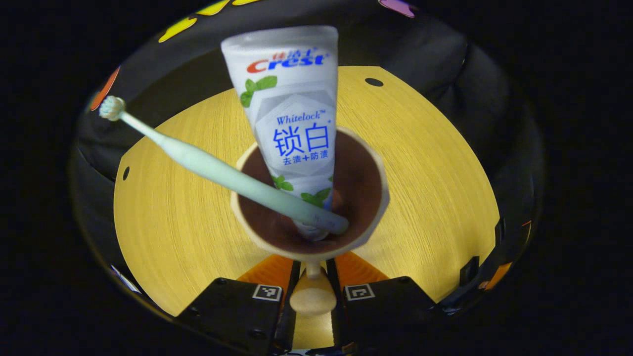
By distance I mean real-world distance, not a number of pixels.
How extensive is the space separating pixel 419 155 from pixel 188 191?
0.461 m

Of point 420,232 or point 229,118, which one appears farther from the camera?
point 229,118

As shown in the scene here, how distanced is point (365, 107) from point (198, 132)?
38.9cm

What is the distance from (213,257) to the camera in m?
0.193

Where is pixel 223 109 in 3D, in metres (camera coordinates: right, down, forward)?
(-0.220, -0.201, 0.298)

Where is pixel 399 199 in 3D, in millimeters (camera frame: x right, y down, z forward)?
(139, 32, 231)

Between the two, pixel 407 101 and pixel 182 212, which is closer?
pixel 182 212

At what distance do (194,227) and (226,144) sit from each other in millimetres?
187

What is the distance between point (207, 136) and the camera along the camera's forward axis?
0.274 metres

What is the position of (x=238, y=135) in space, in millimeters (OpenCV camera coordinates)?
(-149, -104, 271)

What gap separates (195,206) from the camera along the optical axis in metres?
0.223

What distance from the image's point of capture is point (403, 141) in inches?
10.70

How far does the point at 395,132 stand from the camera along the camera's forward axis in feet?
0.913

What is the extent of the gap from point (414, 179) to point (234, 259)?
1.108 ft

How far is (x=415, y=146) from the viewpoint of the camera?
268 mm

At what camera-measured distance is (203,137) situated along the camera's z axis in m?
0.273

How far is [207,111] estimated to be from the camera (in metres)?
0.298

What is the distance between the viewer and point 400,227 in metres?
0.214

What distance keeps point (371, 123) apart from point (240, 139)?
260 mm

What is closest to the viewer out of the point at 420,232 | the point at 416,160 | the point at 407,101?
the point at 420,232

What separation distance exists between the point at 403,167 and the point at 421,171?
43mm

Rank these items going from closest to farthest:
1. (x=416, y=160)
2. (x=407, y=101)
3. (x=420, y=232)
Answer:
(x=420, y=232) → (x=416, y=160) → (x=407, y=101)

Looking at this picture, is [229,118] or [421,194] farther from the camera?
[229,118]
